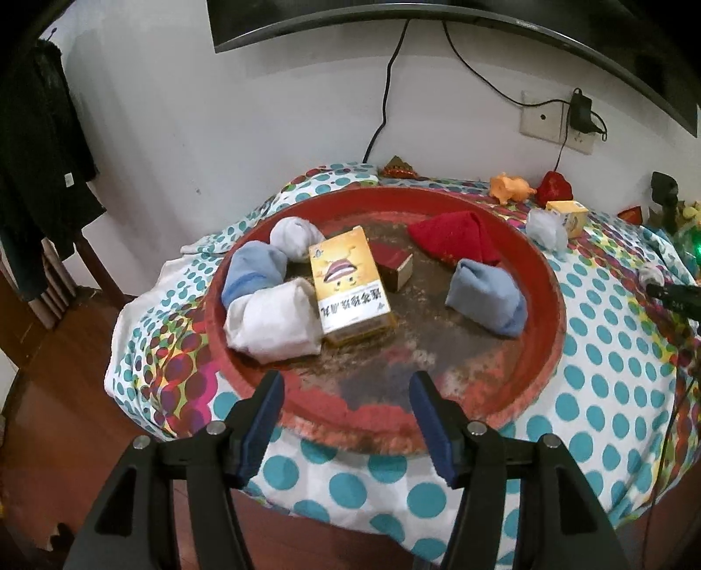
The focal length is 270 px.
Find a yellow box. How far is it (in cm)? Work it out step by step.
Pixel: (354, 305)
Endpoints: (317, 295), (378, 275)
Size in pixels = √((378 − 317)² + (295 − 275)²) = 64 px
Physical size ≈ 4.9 cm
Distance = focal length × physical size / size in pixels = 270 × 4.9 / 64 = 20.7 cm
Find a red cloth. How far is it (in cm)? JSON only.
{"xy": [454, 236], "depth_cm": 24.0}
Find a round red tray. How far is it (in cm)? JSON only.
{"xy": [346, 398], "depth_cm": 17.9}
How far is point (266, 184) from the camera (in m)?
0.543
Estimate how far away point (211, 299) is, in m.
0.209
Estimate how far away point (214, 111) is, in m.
0.421
